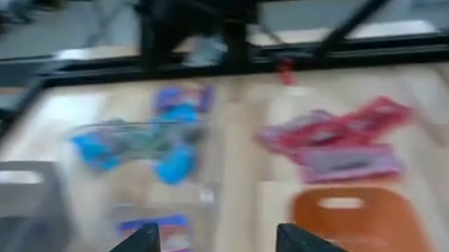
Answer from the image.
The orange tray at pixel 360,216 sits toward which compass direction, west or east, if this photo was taken with the camera level and looking south? -> west
If the robot grabbed at the view's centre and missed the red packet at pixel 331,164, which way should the next attempt move, right or left? -> right
Suppose a sheet of paper hides the photo's left half. Would most of the orange tray at pixel 360,216 be hidden? -> no
